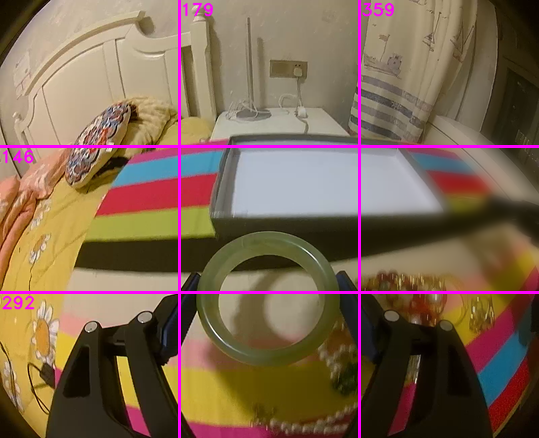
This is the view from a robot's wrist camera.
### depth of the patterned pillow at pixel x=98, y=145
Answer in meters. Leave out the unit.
0.475

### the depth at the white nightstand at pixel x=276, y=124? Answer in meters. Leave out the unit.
0.755

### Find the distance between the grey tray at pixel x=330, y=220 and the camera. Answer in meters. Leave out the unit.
0.189

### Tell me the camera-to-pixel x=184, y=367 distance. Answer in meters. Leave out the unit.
0.123

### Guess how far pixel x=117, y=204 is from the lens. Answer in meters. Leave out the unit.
0.247

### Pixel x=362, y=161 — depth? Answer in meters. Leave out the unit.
0.302

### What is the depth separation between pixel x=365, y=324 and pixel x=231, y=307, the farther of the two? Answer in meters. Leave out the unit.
0.087

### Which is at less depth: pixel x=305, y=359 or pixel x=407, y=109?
pixel x=305, y=359

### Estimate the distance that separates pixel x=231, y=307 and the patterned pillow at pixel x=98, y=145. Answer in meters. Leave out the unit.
0.697

